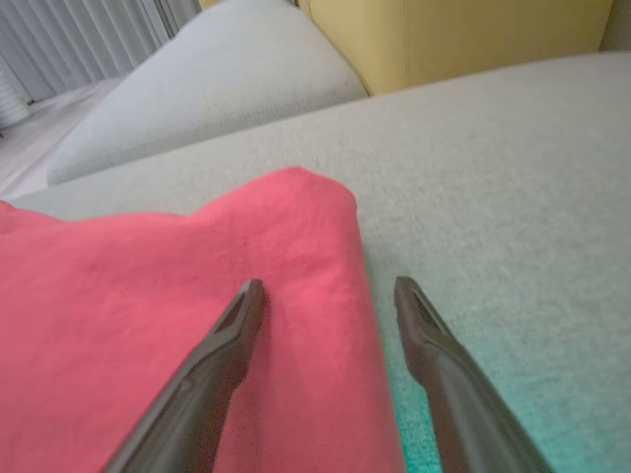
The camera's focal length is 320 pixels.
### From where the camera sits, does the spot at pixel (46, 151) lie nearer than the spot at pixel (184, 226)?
No.

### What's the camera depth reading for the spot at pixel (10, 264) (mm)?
Approximately 129 millimeters.

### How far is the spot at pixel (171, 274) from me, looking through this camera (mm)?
Approximately 111 millimeters.

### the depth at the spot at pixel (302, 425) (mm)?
Approximately 82 millimeters.

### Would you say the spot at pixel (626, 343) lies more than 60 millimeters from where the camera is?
Yes.

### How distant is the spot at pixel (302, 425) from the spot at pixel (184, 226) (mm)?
Approximately 78 millimeters.

